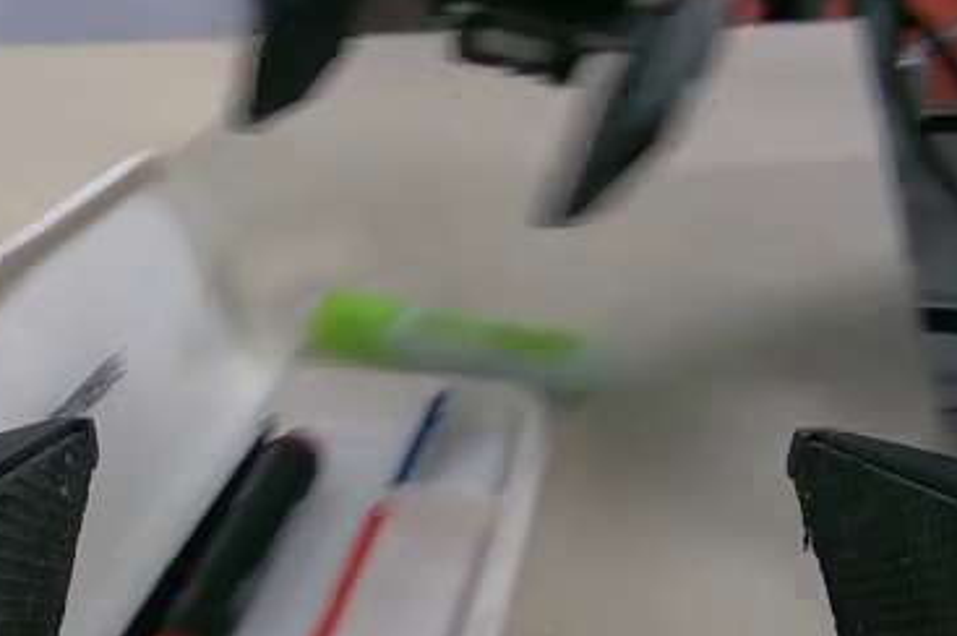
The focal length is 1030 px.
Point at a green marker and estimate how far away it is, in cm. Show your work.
Pixel: (353, 327)
Edges: (312, 318), (605, 372)
Apparent span = sqrt((605 - 312)^2 + (372 - 318)^2) = 298 px
Actual span ≈ 9.7 cm
Depth = focal length * actual span / apparent span = 1030 * 9.7 / 298 = 33.5 cm
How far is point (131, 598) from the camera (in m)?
0.23
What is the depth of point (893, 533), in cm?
8.4
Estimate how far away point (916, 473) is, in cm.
8.2
